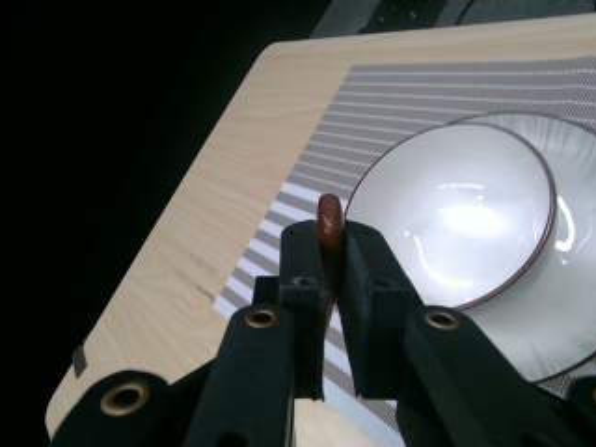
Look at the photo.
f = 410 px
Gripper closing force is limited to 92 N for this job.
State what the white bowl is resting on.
The white bowl is resting on a larger white plate.
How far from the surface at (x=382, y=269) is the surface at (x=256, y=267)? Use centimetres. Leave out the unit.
32.4
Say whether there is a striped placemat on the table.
Yes, there is a striped placemat on the table.
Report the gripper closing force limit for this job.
The gripper closing force limit is 92 N.
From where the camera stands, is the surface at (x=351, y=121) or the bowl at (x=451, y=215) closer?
bowl at (x=451, y=215)
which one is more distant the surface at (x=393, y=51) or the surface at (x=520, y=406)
surface at (x=393, y=51)
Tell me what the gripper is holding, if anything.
The gripper is holding a thin reddish-brown object that looks like a wooden handle.
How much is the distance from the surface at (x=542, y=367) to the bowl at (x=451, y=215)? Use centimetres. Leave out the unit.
9.8
